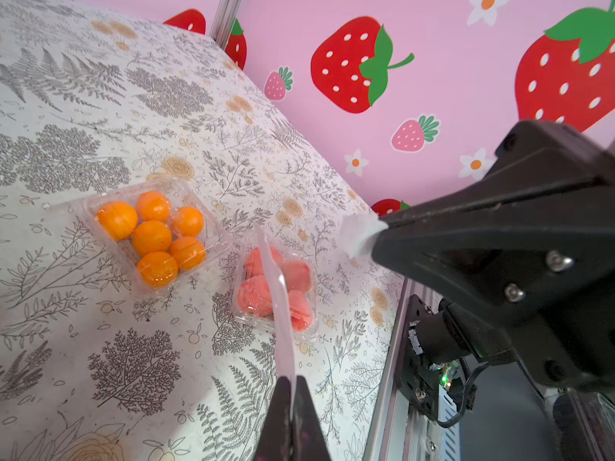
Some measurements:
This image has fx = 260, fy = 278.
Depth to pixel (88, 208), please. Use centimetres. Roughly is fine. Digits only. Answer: 23
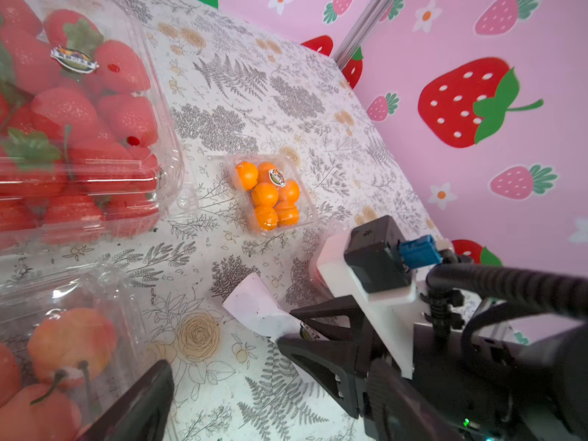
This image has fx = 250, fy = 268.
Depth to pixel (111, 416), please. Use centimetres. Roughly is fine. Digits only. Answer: 6
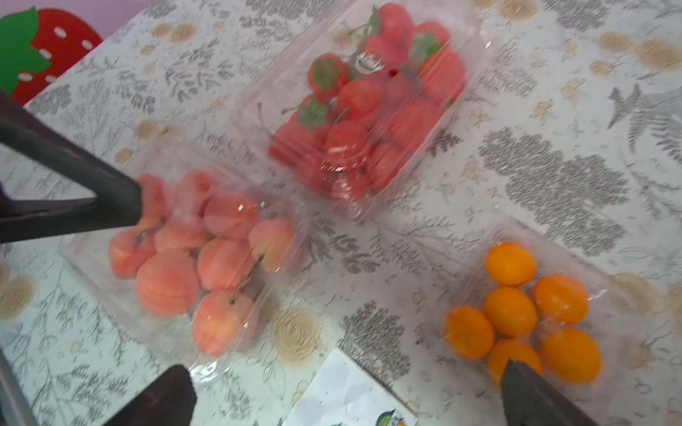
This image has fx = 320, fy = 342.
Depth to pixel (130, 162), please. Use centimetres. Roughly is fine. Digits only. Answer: 37
